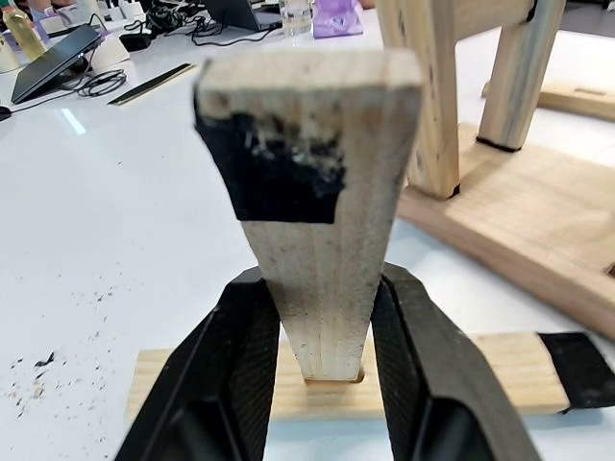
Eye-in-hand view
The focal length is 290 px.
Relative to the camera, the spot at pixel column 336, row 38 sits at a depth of 68.0 centimetres.
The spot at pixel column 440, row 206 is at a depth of 21.8 centimetres.
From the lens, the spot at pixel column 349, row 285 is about 6.9 centimetres away.
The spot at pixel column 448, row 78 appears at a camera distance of 16.3 centimetres.
